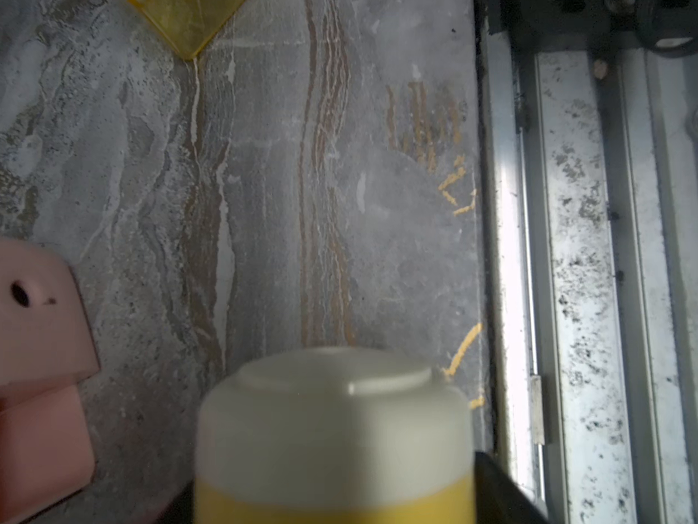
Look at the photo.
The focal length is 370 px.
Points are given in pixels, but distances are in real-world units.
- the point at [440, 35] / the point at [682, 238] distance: 0.11 meters
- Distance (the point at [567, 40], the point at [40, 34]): 0.20 meters
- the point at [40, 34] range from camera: 0.15 meters
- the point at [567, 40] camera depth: 0.14 meters
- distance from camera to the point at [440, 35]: 0.14 meters
